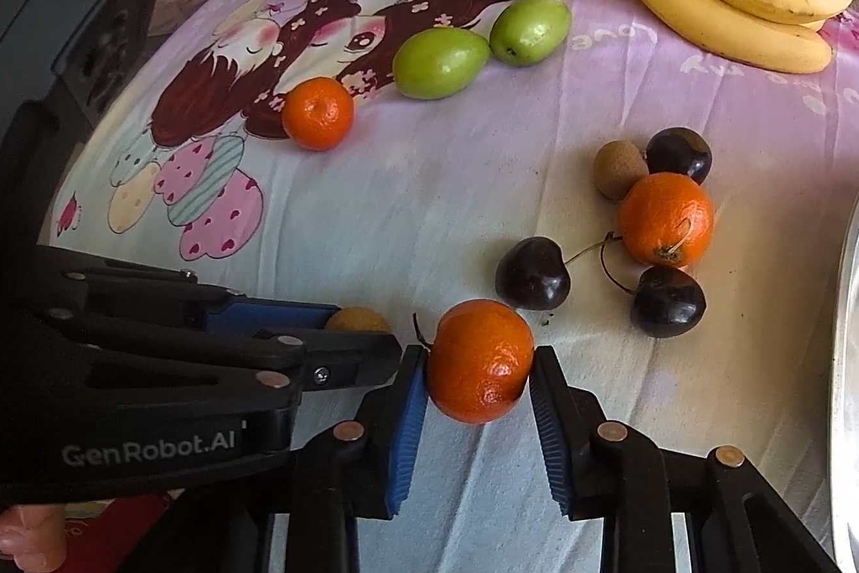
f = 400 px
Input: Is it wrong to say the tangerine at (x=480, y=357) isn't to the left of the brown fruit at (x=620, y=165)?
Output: yes
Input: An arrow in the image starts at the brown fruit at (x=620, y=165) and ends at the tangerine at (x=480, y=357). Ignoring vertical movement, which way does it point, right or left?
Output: left
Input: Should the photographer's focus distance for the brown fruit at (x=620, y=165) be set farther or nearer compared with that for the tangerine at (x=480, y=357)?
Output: farther
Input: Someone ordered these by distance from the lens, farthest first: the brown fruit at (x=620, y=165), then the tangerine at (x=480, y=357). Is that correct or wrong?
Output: correct
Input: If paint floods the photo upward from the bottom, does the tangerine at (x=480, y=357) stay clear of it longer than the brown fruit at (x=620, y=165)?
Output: no
